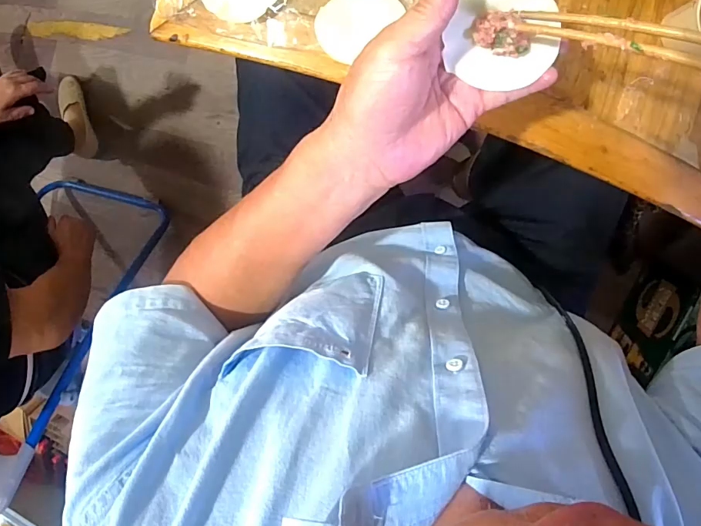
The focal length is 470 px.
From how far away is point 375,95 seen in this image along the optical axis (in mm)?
245

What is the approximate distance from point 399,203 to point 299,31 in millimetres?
218

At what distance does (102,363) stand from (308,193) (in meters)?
0.178

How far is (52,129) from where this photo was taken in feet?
3.047

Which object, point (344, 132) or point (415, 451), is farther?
point (344, 132)

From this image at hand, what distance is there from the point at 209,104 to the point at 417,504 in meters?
1.050

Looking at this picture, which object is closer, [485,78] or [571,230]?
[485,78]

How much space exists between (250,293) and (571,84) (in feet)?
1.089

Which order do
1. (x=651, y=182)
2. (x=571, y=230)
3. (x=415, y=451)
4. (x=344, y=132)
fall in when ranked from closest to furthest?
(x=415, y=451) < (x=344, y=132) < (x=651, y=182) < (x=571, y=230)

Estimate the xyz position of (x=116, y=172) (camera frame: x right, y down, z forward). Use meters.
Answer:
(-0.629, -0.240, 1.141)

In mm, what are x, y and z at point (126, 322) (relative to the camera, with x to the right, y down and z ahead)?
(-159, 41, 306)

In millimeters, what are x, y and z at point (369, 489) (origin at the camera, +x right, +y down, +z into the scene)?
(6, 88, 169)

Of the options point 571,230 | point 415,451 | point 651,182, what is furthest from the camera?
point 571,230

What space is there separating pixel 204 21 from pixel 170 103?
766 mm

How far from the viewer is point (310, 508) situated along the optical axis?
19.0 centimetres

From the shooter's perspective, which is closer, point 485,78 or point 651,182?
point 485,78

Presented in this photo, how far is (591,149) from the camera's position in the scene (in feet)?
1.279

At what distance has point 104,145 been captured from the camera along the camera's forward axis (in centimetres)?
112.4

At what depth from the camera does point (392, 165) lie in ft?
0.902

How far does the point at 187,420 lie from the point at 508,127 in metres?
0.348

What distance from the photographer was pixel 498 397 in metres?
0.243

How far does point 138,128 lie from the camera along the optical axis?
110.3 cm

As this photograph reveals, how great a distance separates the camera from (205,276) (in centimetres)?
34.3
